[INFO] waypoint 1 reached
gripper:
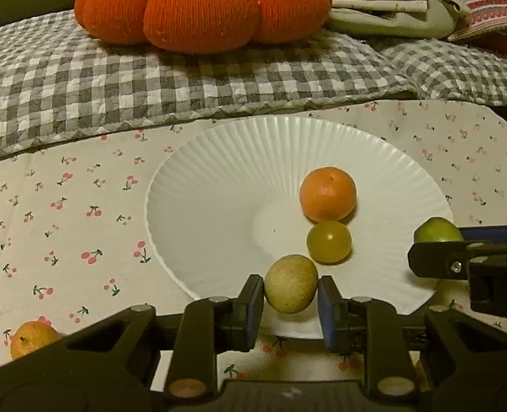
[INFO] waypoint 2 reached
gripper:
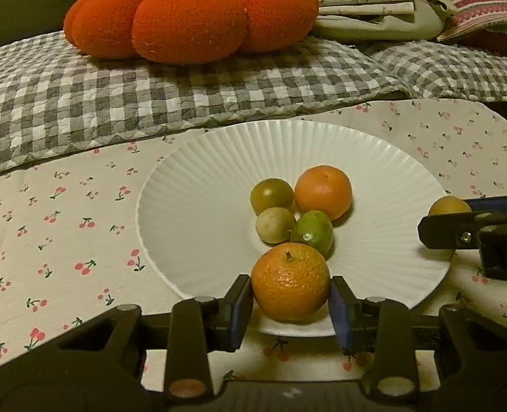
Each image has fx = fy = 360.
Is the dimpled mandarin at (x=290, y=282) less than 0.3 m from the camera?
Yep
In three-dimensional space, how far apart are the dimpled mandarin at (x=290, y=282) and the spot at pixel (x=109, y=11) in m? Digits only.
0.363
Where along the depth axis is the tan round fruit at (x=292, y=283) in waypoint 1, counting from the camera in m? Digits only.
0.146
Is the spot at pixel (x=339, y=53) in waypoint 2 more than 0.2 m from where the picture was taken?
Yep
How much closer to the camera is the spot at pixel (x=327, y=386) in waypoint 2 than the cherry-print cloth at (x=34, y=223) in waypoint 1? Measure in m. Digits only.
0.201
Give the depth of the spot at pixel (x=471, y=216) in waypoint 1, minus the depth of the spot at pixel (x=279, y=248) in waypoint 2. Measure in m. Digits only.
0.129
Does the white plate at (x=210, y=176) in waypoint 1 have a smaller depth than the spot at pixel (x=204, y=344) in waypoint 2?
Nope
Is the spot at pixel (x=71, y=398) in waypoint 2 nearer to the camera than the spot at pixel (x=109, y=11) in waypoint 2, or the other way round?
spot at pixel (x=71, y=398) in waypoint 2
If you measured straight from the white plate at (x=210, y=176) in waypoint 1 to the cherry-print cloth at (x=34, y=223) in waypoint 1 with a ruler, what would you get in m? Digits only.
0.160
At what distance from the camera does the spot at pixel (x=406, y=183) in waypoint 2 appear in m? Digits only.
0.251
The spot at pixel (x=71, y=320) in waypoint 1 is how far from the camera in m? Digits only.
0.202
